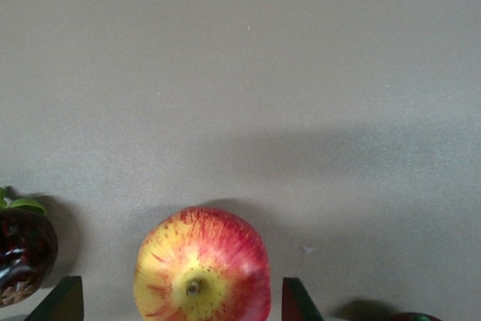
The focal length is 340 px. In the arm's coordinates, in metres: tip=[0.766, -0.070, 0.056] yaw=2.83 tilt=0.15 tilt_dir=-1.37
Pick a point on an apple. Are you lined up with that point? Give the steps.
Apple: pixel (203, 279)
Where the gripper would land: (182, 296)
Offset right in the image ≈ 0.011 m
Offset up in the image ≈ 0.010 m
Image right, in the arm's axes = (cos(yaw), sin(yaw)) = (cos(2.83), sin(2.83)) = (-0.952, 0.307)
Image up, in the arm's axes = (-sin(yaw), cos(yaw)) = (-0.307, -0.952)
Move = offset right × image right + offset up × image up = 0.011 × (-0.952, 0.307) + 0.010 × (-0.307, -0.952) = (-0.014, -0.006) m
Target = tip + move = (0.766, -0.070) + (-0.014, -0.006) = (0.752, -0.076) m
Length of the move = √((-0.014)² + (-0.006)²) = 0.015 m
Lined up (within 0.02 m)? 0.015 < 0.02, so yes
